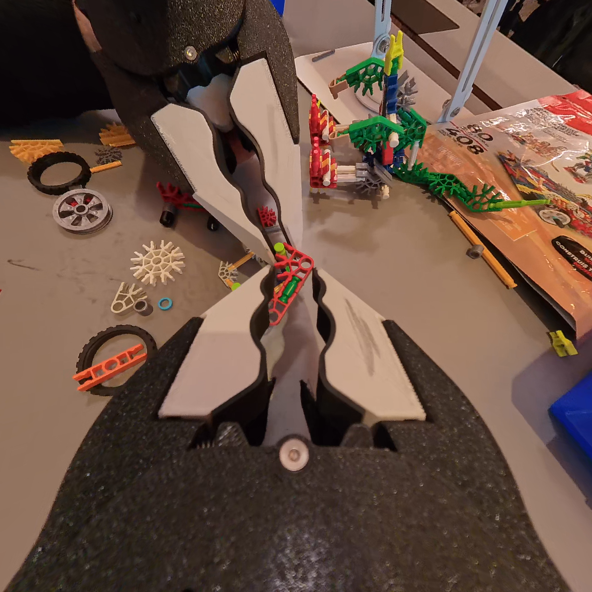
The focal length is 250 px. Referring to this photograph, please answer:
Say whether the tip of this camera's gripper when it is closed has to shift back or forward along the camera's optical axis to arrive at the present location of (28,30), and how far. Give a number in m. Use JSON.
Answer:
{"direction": "forward", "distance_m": 0.019}

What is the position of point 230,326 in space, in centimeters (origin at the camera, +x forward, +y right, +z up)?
(9.0, -2.4, -1.1)

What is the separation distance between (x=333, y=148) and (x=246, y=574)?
213mm

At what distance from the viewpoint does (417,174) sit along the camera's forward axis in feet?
0.796

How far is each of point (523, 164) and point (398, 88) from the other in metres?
0.206

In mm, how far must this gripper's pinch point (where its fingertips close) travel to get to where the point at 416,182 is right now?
187

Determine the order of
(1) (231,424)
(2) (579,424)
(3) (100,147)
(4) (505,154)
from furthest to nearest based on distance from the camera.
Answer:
(4) (505,154)
(3) (100,147)
(2) (579,424)
(1) (231,424)

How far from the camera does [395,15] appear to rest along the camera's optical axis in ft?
1.333

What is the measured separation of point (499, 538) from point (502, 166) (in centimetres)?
33.4

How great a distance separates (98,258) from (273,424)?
0.180 metres

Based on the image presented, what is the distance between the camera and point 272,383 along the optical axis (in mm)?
165

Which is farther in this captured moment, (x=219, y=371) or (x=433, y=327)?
(x=433, y=327)

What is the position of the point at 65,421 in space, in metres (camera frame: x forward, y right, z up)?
(0.148, -0.137, -0.075)

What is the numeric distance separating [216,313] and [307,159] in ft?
0.727

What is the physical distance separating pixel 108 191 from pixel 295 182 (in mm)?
181

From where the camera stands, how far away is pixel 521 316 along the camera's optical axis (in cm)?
20.6

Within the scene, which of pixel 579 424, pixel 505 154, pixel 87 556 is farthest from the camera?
pixel 505 154

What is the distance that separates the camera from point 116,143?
23.4 centimetres

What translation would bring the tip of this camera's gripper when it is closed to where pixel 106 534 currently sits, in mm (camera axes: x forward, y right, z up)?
(-112, -32, -54)

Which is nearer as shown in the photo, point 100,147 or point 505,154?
point 100,147

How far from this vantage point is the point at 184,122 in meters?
0.130

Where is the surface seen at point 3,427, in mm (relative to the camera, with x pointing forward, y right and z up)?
(144, -169, -76)

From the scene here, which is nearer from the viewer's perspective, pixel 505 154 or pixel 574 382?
pixel 574 382

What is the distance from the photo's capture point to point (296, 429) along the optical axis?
0.519ft

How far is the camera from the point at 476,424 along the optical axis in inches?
2.41

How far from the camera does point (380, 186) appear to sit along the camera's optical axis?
0.224m

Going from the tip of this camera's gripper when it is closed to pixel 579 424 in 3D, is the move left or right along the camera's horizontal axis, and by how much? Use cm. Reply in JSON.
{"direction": "right", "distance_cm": 16.4}
